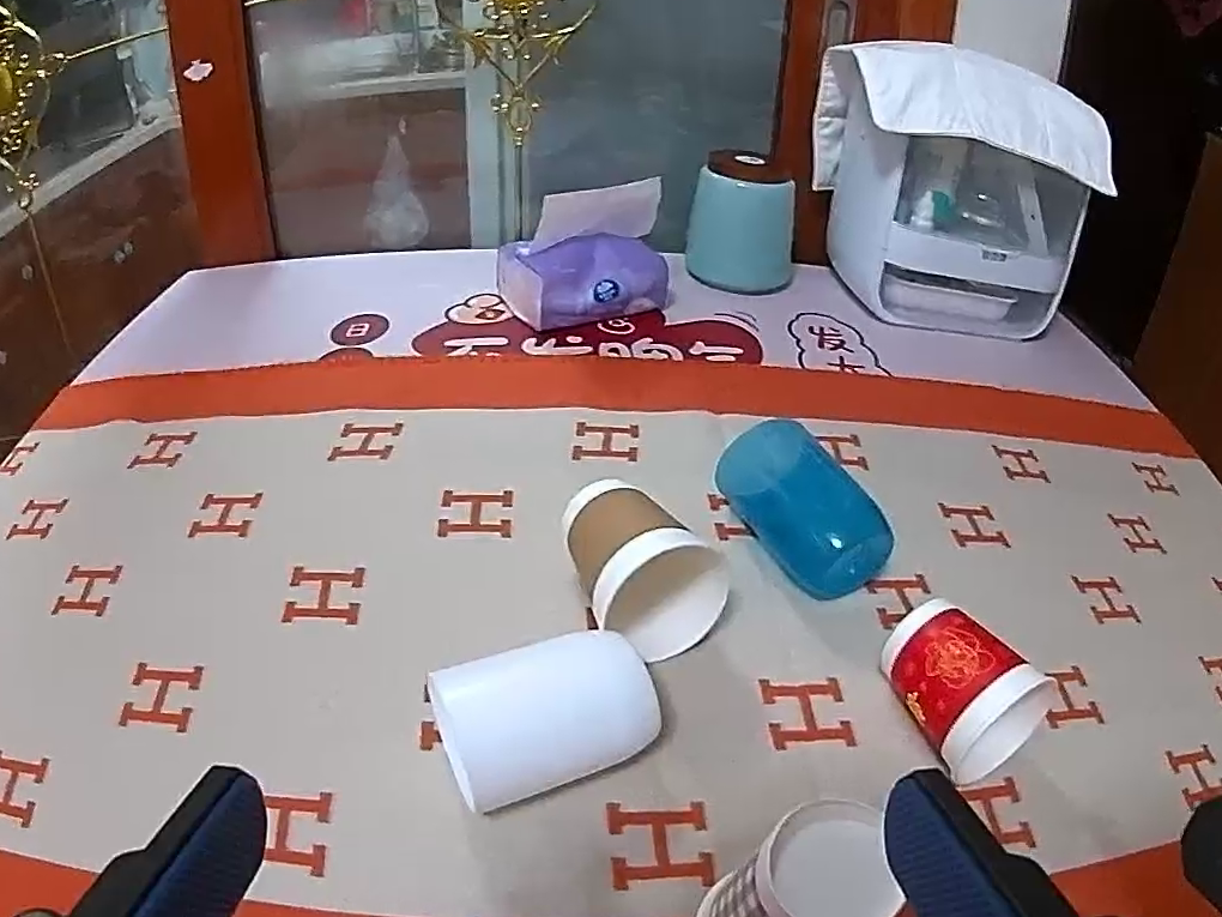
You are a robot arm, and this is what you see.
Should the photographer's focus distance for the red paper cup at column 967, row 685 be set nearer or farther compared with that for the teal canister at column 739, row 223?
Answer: nearer
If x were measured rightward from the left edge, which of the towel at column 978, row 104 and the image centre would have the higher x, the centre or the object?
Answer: the object
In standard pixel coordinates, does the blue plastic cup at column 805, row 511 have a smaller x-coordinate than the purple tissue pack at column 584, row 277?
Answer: no
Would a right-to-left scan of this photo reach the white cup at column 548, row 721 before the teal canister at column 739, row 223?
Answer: no
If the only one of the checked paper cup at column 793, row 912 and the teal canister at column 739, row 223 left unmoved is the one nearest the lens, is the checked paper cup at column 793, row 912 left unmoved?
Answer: yes
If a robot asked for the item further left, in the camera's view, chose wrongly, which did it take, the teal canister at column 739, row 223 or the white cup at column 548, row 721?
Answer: the teal canister
